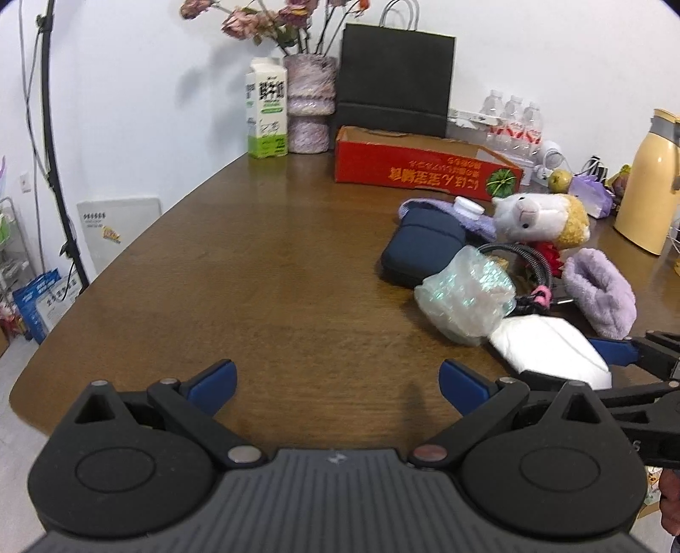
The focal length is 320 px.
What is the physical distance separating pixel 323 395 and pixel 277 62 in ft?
2.293

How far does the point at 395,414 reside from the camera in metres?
0.165

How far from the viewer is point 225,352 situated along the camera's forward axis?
19.5 cm

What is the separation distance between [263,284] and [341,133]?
16.67 inches

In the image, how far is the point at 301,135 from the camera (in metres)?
0.675

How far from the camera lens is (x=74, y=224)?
3.036 feet

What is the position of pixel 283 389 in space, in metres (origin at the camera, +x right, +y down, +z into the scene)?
(-0.032, 0.061, 0.176)

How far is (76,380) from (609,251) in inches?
27.60

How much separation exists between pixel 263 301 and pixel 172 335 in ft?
0.247

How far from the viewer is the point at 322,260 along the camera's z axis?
29.7 cm

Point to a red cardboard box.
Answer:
(425, 169)

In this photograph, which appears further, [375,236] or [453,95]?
[453,95]

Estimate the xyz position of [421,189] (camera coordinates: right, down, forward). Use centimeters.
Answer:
(14.0, -15.8, 50.4)

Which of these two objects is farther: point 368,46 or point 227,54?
point 227,54

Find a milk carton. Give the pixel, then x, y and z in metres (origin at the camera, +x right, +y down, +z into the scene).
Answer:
(266,114), at (-0.155, -0.364, 0.603)

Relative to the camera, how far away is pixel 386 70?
22.88 inches

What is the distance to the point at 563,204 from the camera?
26.2 cm

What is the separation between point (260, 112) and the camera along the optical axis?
0.594 metres

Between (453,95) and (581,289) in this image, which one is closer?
(581,289)

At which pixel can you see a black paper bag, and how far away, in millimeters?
(395, 81), 592 millimeters
